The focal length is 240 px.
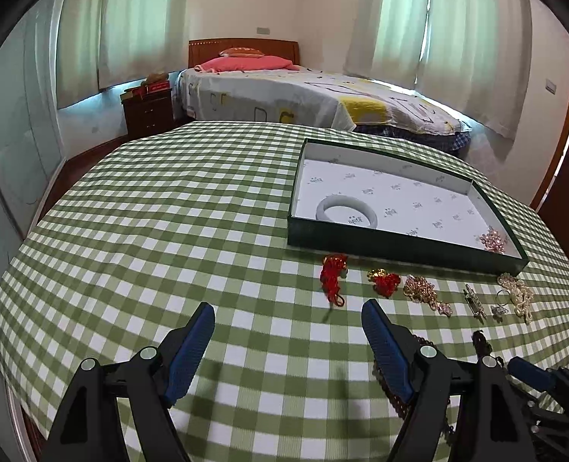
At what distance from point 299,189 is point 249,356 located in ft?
0.668

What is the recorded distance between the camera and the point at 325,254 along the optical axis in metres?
0.216

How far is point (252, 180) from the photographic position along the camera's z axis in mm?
309

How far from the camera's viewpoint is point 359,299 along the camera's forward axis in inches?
7.08

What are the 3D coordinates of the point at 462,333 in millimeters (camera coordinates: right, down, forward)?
(162, 91, 150)

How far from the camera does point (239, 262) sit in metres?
0.203

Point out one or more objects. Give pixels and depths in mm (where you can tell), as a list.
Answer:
- tray (402, 244): 196 mm
- white bangle (347, 215)

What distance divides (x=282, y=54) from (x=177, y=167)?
9.036 ft

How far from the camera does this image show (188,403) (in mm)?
109

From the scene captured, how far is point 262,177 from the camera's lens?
1.039ft

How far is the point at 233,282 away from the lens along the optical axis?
187 millimetres

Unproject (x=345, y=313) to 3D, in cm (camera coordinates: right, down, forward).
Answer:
(4.7, 6.4, 17.0)

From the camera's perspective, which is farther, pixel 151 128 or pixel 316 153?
pixel 151 128

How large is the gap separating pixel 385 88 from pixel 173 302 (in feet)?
5.908

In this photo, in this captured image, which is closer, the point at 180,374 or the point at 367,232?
the point at 180,374

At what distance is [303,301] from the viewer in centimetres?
17.7

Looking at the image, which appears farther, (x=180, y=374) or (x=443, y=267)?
(x=443, y=267)

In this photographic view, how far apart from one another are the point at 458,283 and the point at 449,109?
5.906 ft
